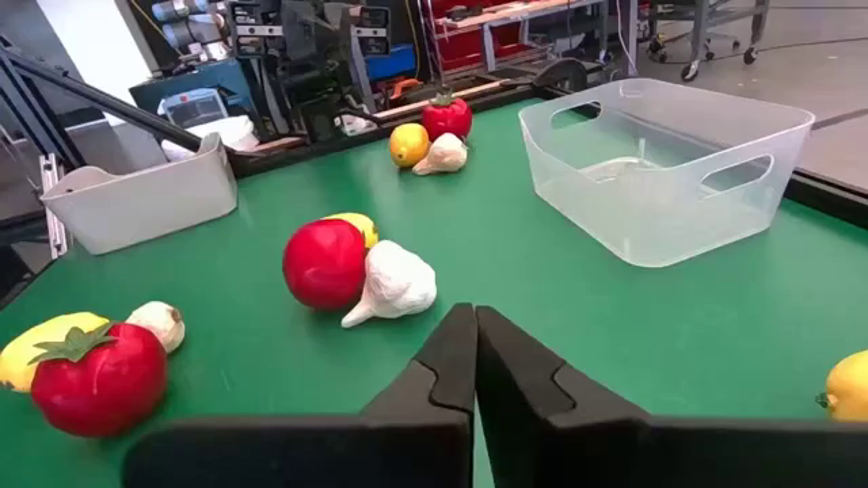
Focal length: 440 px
How far should you strafe to line up with the round red toy fruit seen at (323, 252) in cm? Roughly is fine. Count left as positive. Answer: +9
Where along the depth axis is the round red toy fruit seen at (323, 252), counting from the camera in cm? Roughly is fine. Answer: 31
